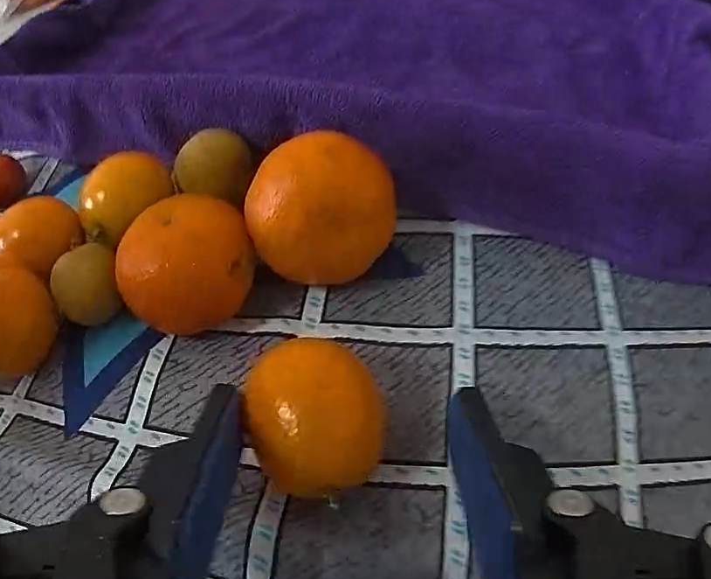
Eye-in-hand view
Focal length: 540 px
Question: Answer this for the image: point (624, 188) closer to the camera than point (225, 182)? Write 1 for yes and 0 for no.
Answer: 1

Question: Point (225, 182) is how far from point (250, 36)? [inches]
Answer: Approx. 5 in.

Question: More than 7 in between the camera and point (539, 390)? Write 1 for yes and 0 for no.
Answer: 0

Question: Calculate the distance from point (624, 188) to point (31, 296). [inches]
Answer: Approx. 7 in.

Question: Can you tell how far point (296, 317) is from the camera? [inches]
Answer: Approx. 6 in.

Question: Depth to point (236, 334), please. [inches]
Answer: Approx. 6 in.

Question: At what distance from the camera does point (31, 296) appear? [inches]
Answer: Approx. 5 in.

